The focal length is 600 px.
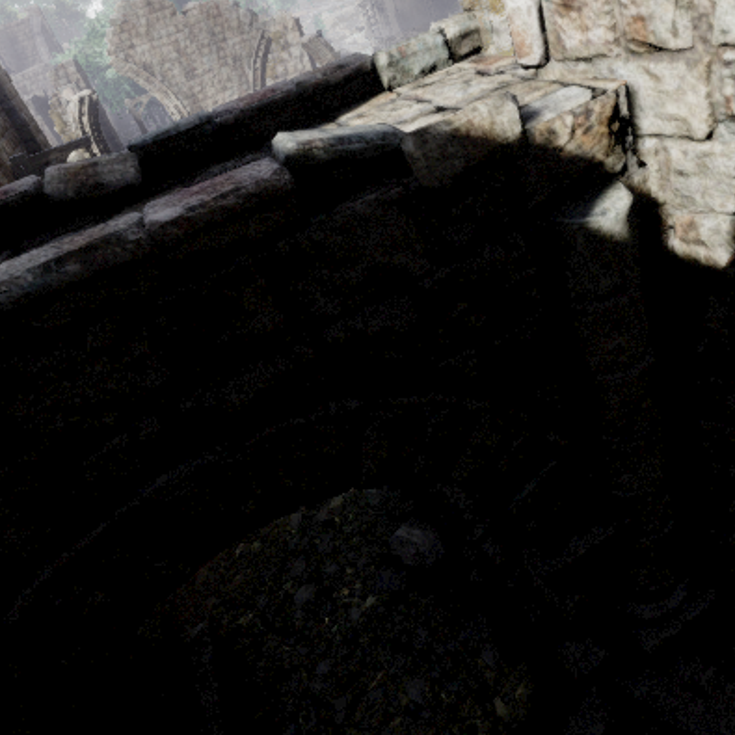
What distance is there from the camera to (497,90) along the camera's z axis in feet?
10.5

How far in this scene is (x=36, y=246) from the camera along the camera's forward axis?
3.56 metres

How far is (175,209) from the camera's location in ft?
7.56

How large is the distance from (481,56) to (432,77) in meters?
0.42

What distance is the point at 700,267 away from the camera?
10.1 ft

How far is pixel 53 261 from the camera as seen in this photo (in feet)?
7.44

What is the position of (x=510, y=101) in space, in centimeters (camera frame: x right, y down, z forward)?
(65, -121, 249)

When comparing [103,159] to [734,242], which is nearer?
[734,242]

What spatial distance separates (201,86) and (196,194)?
2193cm

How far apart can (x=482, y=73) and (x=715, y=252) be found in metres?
1.83

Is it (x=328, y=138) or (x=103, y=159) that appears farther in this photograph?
(x=103, y=159)

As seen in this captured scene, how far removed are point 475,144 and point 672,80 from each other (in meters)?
1.04

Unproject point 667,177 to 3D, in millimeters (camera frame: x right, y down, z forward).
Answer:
(1598, -1017, 2889)

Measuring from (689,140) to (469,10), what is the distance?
2158 mm

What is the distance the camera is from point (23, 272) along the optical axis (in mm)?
2259

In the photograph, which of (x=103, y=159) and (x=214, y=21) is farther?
(x=214, y=21)

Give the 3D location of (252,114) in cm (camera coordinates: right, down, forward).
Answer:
(-73, -168, 384)

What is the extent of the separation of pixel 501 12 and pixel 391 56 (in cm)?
80

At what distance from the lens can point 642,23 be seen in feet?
8.13

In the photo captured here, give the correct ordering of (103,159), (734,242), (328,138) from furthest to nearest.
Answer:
(103,159) → (734,242) → (328,138)

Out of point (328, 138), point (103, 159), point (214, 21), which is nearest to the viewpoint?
point (328, 138)

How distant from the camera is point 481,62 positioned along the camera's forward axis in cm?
385

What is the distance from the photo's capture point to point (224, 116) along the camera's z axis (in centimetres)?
380
